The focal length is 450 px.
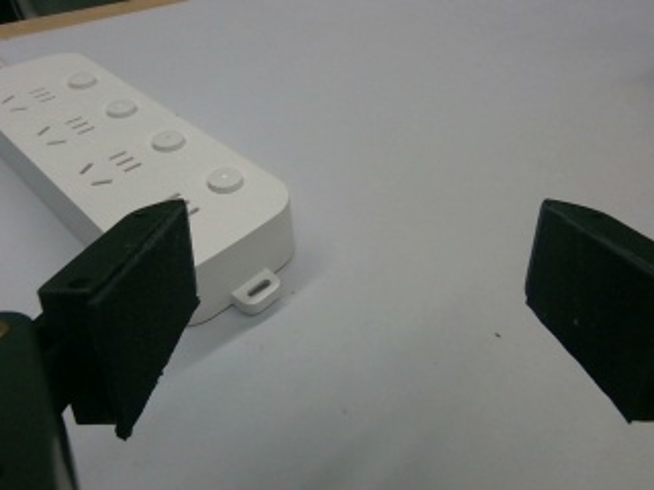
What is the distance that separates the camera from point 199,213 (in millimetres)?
171

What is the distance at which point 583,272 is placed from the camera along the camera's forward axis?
85 millimetres

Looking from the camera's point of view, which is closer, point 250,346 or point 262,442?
point 262,442

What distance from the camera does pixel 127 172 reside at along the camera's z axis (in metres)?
0.189

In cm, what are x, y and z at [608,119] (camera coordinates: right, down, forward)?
(18.9, -8.5, 29.4)

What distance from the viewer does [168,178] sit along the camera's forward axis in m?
0.186

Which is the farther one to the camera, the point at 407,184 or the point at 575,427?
the point at 407,184

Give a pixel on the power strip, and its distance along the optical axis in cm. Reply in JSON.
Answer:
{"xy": [127, 162], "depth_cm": 19.3}

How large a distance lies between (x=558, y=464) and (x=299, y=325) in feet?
0.324

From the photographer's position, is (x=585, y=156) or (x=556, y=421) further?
(x=585, y=156)

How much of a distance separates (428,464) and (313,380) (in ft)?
0.151

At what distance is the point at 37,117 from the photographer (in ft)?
0.714

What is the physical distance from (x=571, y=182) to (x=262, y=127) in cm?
18.2

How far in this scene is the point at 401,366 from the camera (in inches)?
6.39

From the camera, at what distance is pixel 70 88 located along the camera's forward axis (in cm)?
23.8

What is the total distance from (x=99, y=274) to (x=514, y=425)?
137 mm

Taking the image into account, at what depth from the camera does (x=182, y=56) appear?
13.70 inches

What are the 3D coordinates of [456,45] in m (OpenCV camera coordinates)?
(0.112, -0.171, 0.378)
